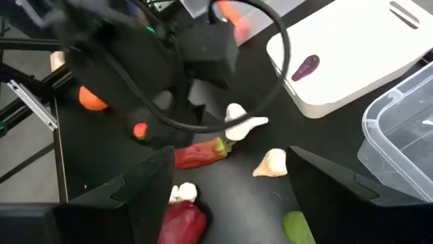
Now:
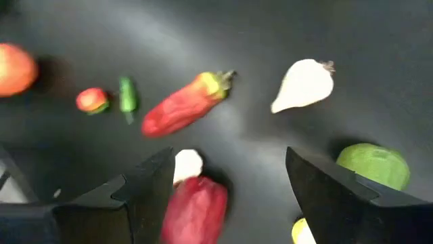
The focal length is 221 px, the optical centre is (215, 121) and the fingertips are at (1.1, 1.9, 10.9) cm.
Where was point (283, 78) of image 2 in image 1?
[264, 156]
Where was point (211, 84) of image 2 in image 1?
[220, 145]
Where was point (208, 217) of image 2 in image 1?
[189, 228]
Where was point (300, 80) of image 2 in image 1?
[273, 160]
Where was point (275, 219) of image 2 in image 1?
out of view
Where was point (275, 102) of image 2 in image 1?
[255, 170]
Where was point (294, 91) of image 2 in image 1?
[267, 165]
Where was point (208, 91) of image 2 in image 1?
[216, 148]
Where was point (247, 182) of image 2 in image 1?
[223, 219]
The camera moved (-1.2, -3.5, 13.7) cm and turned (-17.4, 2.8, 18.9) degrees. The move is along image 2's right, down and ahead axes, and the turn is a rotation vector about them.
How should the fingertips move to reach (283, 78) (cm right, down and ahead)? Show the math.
Same point in image 1: (264, 156)
Lens distortion: small
Corrected for the turn = (264, 156) rotated by (17.4, -2.8, -18.9) degrees = (251, 73)
Disparity in x = 251 - 283 = -32 px
Pixels from centre = 251 - 215 = 36 px
Depth = (focal length * move right - pixels from centre * move ahead) / disparity = (221 * (-1.2) - 36 * 13.7) / (-32) = (-265.2 - 493.2) / (-32) = -758.4 / (-32) = 23.7 cm
Right of the camera = (x - centre x) * depth / focal length = (283 - 215) * 23.7 / 221 = 7.3 cm
Down from the camera = (y - centre y) * depth / focal length = (78 - 121) * 23.7 / 221 = -4.6 cm
Offset = (right, down, depth) - fingertips = (7.3, -4.6, 23.7) - (1.1, 1.9, 10.9) = (6.2, -6.5, 12.8) cm
Is that point where the fingertips would close? no
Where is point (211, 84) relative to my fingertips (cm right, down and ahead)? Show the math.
Same point in image 1: (220, 145)
Lens distortion: small
Corrected for the turn = (220, 145) rotated by (17.4, -2.8, -18.9) degrees = (206, 77)
Disparity in y = 77 - 84 = -7 px, too small to triangulate
Depth ~ 23.8 cm
Right of the camera = (x - centre x) * depth / focal length = (211 - 215) * 23.8 / 221 = -0.4 cm
Down from the camera = (y - centre y) * depth / focal length = (84 - 121) * 23.8 / 221 = -4.0 cm
Offset = (right, down, depth) - fingertips = (-0.4, -4.0, 23.8) - (1.1, 1.9, 10.9) = (-1.5, -5.9, 12.9) cm
Is that point where the fingertips would close? no
